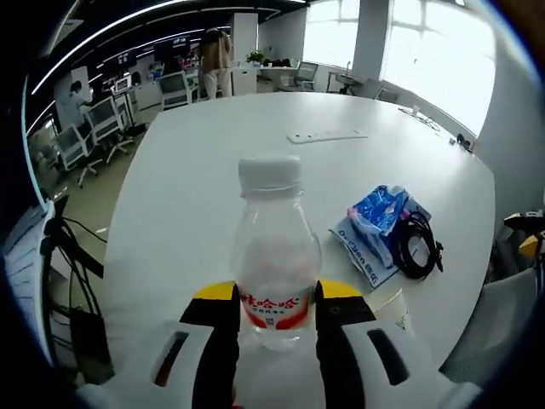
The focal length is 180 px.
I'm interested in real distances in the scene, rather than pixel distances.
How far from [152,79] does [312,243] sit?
578.8 cm

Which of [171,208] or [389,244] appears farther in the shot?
[171,208]

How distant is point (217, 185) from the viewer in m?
0.318

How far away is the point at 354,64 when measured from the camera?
222.8 centimetres

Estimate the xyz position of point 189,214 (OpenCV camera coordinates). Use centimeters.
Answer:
(-14.5, 1.9, 26.8)

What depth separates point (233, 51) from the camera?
3.886 metres

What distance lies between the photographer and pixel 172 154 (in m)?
0.394

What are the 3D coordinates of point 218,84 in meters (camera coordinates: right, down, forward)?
(-0.855, -1.691, 2.073)

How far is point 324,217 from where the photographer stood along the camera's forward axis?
0.278 meters

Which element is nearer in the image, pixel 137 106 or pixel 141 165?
pixel 141 165

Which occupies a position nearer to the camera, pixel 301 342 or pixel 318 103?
pixel 301 342

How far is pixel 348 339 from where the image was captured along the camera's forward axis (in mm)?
51

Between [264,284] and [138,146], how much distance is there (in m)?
3.011

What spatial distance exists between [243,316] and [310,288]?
123 mm

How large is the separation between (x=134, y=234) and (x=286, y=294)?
0.283 metres

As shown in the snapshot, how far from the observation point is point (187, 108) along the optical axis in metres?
0.677

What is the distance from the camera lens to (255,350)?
0.144 m

